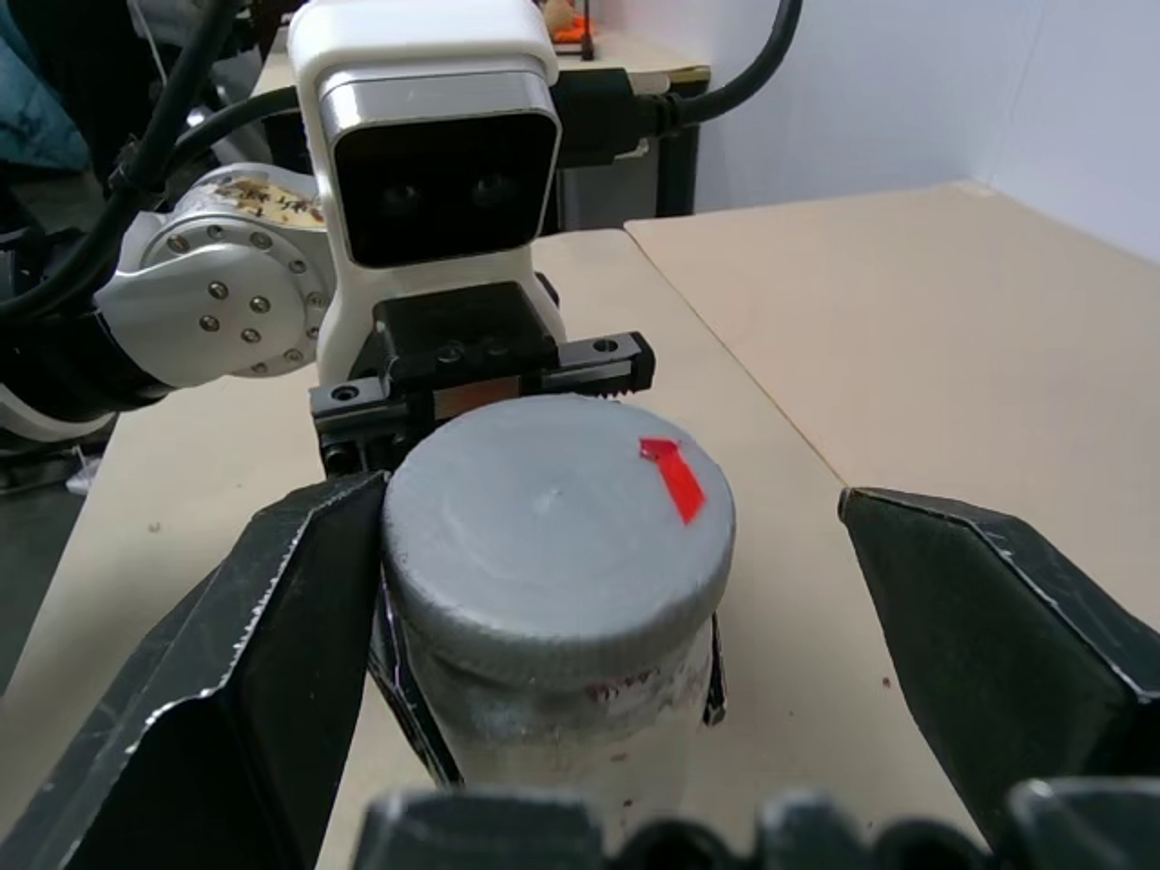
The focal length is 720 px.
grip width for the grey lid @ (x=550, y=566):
0.04 m
